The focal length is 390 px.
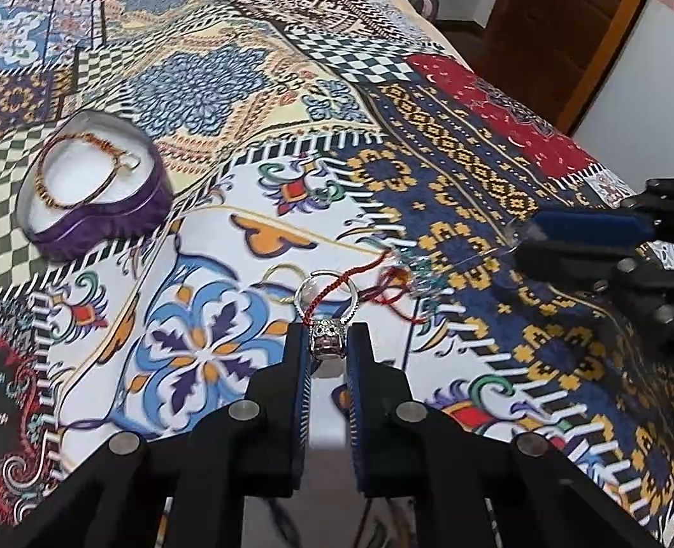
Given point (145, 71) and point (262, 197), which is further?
point (145, 71)

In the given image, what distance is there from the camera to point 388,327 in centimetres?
15.8

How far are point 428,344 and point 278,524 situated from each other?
89mm

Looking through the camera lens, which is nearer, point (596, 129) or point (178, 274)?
point (178, 274)

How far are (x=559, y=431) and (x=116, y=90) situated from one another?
0.383 metres

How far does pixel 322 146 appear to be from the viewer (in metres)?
0.230

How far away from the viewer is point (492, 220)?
21.5cm

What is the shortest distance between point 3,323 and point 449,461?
0.242 m

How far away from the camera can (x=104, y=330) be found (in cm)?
17.7

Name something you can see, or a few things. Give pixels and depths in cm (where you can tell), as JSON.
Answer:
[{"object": "silver ring", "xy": [327, 336]}, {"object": "purple heart-shaped box", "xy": [94, 193], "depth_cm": 19.4}, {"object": "patterned bedspread", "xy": [457, 132], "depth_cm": 28.2}, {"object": "red cord bracelet", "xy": [381, 286]}, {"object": "gold ring", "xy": [284, 276]}]

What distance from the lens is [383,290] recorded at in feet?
0.556

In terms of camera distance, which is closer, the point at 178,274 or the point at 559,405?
the point at 559,405

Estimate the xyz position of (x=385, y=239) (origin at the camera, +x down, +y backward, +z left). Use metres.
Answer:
(-0.017, -0.188, -0.023)

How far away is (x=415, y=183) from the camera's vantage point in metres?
0.223

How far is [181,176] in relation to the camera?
23.4 centimetres

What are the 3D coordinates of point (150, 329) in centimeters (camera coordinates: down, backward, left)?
(2.5, -15.3, 7.9)

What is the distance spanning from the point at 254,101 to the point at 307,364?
0.712 feet

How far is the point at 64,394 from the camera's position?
0.479 ft
